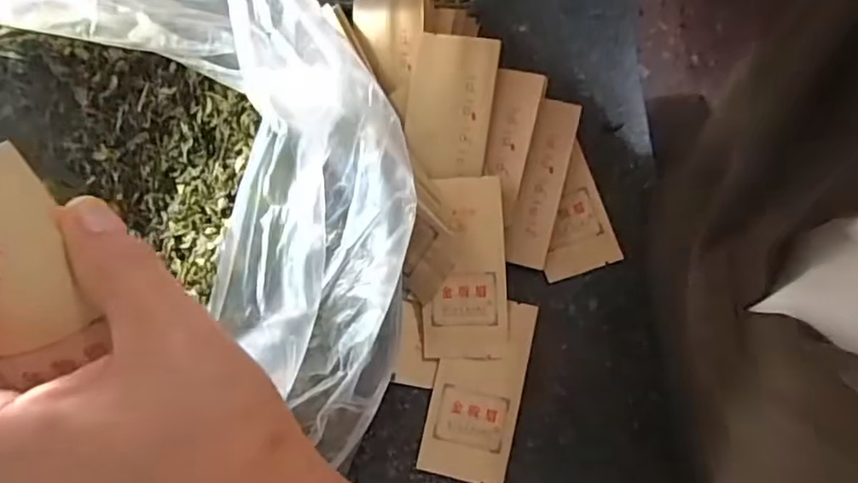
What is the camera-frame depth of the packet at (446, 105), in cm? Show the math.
Edge pixels: (459, 35), (438, 178)
Real span across the line of sight ≈ 8.7 cm
Span in pixels = √((459 − 438)² + (178 − 35)²) = 145 px
Focal length ≈ 610 px
Depth = focal length × real span ÷ span in pixels = 610 × 8.7 ÷ 145 = 36.6 cm
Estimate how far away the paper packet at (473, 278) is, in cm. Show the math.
Edge pixels: (464, 178), (464, 358)
Real span across the line of sight ≈ 11.0 cm
Span in pixels = 358 − 178 = 180 px
Depth = focal length × real span ÷ span in pixels = 610 × 11.0 ÷ 180 = 37.3 cm
